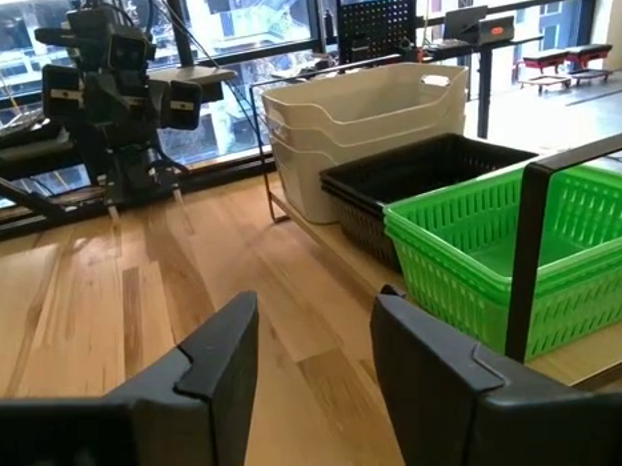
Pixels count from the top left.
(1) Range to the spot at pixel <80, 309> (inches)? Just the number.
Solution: 17.5
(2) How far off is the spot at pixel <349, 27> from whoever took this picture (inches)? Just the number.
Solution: 93.4
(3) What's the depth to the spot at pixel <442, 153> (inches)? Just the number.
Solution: 18.3
